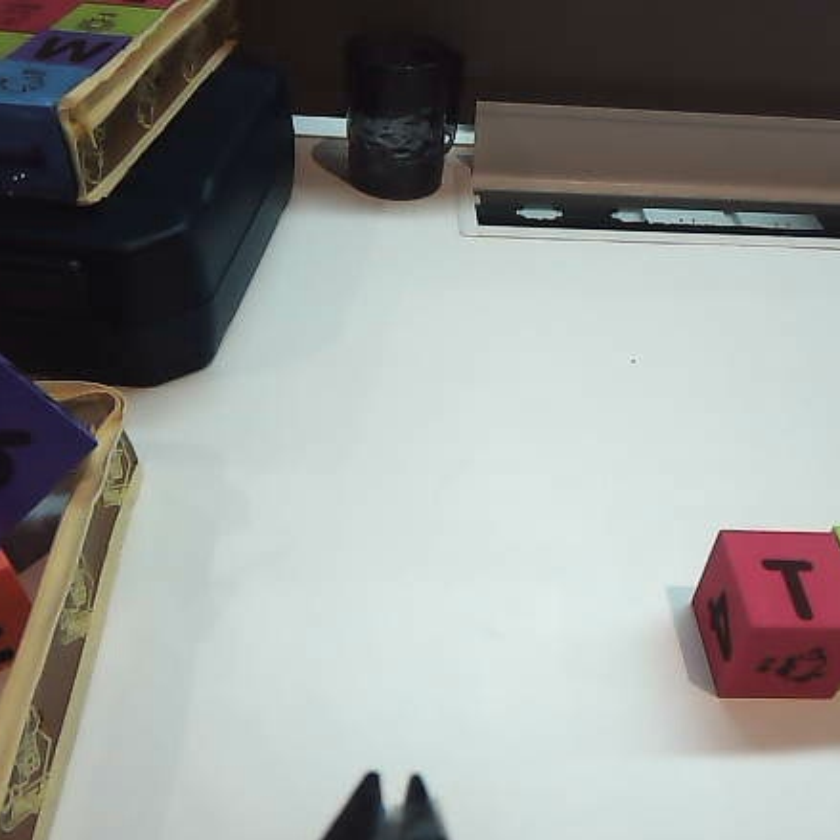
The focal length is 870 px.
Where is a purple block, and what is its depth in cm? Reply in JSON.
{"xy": [14, 439], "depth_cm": 34.3}
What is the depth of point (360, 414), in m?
0.486
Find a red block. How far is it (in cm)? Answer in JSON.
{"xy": [785, 620], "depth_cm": 33.7}
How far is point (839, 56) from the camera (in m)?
0.700
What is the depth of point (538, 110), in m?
0.690
